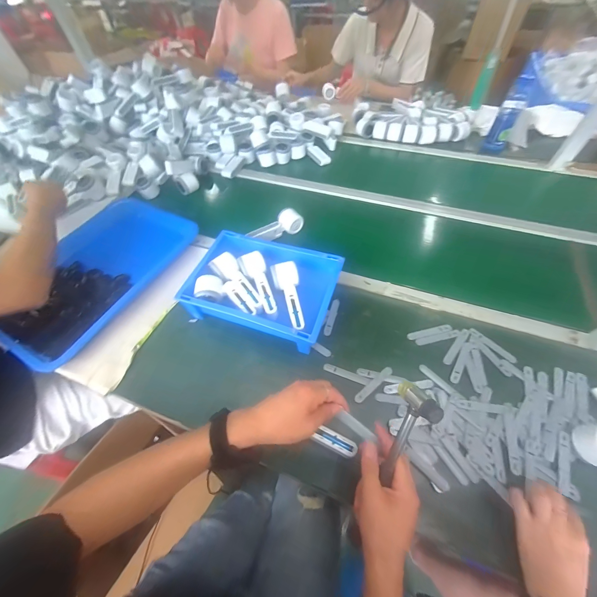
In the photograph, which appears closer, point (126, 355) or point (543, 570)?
point (543, 570)

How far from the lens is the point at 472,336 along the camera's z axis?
555 mm

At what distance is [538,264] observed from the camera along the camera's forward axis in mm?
826

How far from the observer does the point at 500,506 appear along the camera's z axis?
1.300ft

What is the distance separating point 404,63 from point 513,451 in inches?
63.85

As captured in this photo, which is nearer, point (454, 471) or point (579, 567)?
point (579, 567)

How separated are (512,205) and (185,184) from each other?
1.22 meters

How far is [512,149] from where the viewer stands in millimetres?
987

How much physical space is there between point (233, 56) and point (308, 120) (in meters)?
0.62

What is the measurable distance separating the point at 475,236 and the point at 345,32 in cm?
118.3

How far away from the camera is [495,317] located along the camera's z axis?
1.911 ft

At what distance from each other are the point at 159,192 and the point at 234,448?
86.9cm

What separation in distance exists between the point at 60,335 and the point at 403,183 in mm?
1276

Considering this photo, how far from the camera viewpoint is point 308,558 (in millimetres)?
464

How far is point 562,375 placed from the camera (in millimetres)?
506

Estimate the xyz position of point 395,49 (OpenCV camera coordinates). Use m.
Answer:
(0.456, -1.172, 1.254)

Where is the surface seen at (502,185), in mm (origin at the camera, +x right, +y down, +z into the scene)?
(787, -434, 1027)

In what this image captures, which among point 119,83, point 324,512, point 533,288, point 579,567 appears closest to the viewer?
point 579,567

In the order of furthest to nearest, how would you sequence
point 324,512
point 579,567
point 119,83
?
1. point 119,83
2. point 324,512
3. point 579,567

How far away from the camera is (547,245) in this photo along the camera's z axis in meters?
0.80

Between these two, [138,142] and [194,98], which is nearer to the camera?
[138,142]

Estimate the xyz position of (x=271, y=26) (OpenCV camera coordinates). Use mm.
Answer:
(-131, -1339, 1311)

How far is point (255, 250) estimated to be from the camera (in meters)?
0.61
